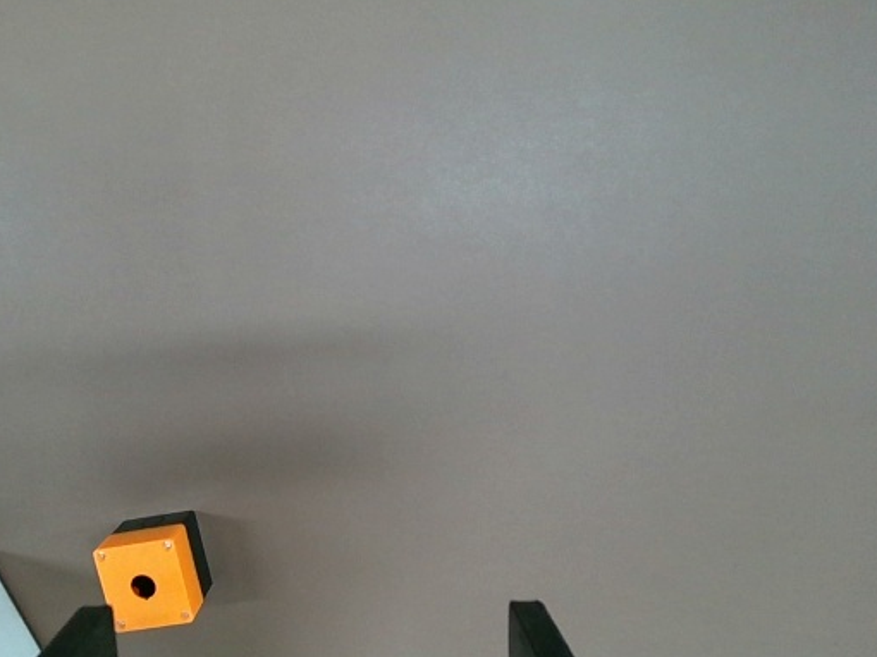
Are my fingertips within 30 centimetres of the tiny orange-capped button? Format: JSON

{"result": false}

